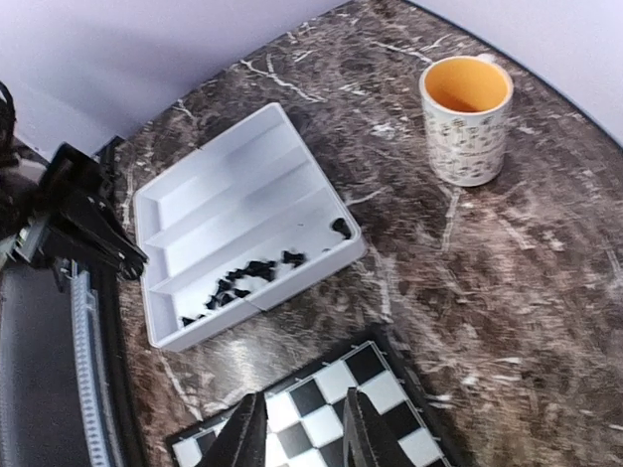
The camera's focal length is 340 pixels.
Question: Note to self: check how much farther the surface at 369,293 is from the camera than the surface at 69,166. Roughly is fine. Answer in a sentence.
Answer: From the viewpoint, the surface at 369,293 is farther than the surface at 69,166 by approximately 133 mm.

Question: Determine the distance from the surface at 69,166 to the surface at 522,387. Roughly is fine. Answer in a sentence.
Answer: The actual distance between the surface at 69,166 and the surface at 522,387 is close to 424 mm.

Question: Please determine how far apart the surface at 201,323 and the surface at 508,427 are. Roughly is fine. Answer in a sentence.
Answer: As the crow flies, the surface at 201,323 to the surface at 508,427 is 325 mm.

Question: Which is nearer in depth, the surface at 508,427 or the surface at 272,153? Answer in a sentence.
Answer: Checking the surface at 508,427 against the surface at 272,153, the one with less depth is the surface at 508,427.

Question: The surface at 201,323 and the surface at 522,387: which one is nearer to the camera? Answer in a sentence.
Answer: Looking at the surface at 201,323 and the surface at 522,387, the camera sits closer to the surface at 522,387.

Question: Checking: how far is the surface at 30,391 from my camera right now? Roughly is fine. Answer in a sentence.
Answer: As far as I can tell, the surface at 30,391 is 449 mm from the camera.

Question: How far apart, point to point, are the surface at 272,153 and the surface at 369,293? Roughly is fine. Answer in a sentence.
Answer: Measured in 3D, the distance from the surface at 272,153 to the surface at 369,293 is 250 mm.

